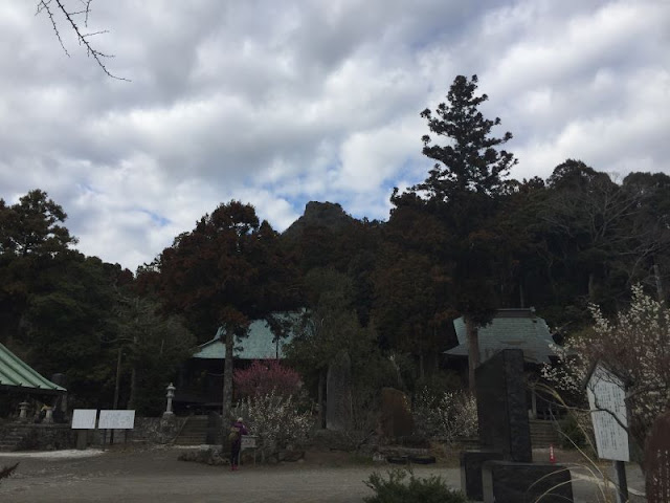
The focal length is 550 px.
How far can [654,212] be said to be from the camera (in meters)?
38.4

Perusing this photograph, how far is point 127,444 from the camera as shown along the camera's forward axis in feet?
72.6

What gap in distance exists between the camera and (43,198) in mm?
30469

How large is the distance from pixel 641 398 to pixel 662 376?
3.47ft

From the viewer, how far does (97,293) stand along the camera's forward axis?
3084 cm

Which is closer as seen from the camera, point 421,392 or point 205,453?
point 205,453

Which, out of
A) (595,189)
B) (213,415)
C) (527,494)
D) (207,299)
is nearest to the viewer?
(527,494)

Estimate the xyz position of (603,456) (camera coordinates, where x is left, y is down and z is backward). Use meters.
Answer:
(-2.63, 2.01, -5.36)

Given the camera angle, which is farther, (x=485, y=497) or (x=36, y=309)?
(x=36, y=309)

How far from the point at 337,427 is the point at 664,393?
42.7 ft

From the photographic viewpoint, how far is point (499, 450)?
7543mm

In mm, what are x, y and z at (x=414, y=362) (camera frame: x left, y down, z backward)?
(-4543, 6348, -31453)

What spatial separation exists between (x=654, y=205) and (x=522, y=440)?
38439mm

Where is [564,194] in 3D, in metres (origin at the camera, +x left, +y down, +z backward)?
(-15.91, -3.95, -37.88)

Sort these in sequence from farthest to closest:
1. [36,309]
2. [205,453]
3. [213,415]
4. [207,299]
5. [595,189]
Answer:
[595,189] → [36,309] → [213,415] → [207,299] → [205,453]

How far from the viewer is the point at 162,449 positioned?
2102 cm

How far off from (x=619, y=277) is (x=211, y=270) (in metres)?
28.0

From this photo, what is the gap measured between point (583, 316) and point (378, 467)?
24001mm

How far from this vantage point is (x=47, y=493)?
31.8 ft

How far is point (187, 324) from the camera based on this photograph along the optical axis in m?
30.5

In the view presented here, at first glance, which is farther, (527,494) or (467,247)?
(467,247)

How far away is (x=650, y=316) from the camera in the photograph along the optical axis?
35.3 ft

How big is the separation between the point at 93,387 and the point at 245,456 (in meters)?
18.1
